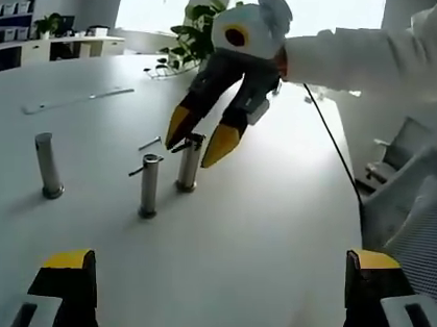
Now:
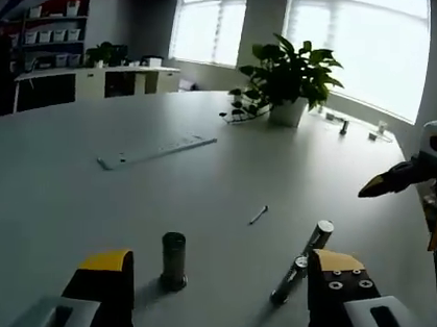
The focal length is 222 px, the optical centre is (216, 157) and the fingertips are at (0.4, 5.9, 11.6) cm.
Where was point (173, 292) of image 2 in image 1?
[51, 200]
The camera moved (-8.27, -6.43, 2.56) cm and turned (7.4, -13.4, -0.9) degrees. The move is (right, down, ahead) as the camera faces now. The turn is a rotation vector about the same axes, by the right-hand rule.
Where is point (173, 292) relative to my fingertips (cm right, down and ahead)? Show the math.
Match in image 1: (51, 200)
Lens distortion: too large to triangulate
Depth by eye ≈ 18.1 cm
Right of the camera ≈ -4.1 cm
Down from the camera ≈ 12.9 cm
From the fingertips = (right, down, depth) − fingertips = (-4.1, 12.9, 18.1) − (0.4, 5.9, 11.6) = (-4.5, 7.0, 6.5) cm
Between the fingers? no
